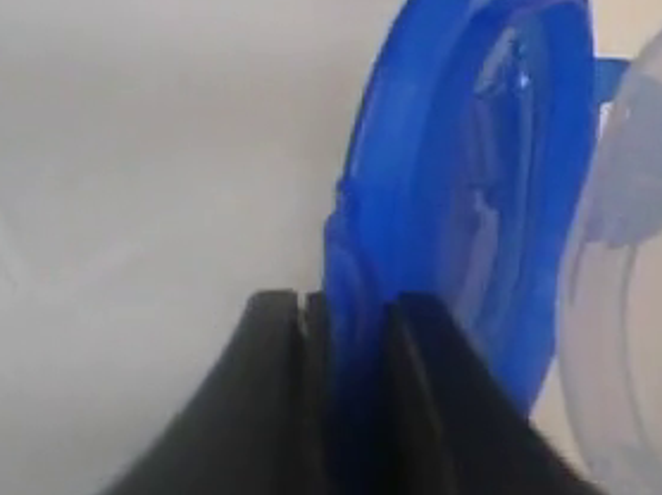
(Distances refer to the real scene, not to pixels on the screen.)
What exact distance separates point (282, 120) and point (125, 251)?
0.086 meters

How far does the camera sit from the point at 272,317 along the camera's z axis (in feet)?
0.374

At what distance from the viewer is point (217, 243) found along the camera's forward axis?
511 mm

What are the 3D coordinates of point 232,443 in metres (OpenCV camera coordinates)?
(-0.007, 0.014, 0.088)

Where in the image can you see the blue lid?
(475, 127)

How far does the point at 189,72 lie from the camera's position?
48.8cm

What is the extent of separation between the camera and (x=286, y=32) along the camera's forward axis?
49.6cm

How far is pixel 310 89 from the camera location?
504 mm

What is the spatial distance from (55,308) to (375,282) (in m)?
0.393

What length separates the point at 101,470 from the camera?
0.521 metres

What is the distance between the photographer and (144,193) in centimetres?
49.7

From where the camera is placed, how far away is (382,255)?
126 mm

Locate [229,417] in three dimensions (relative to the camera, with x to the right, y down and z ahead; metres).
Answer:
(-0.008, 0.013, 0.093)
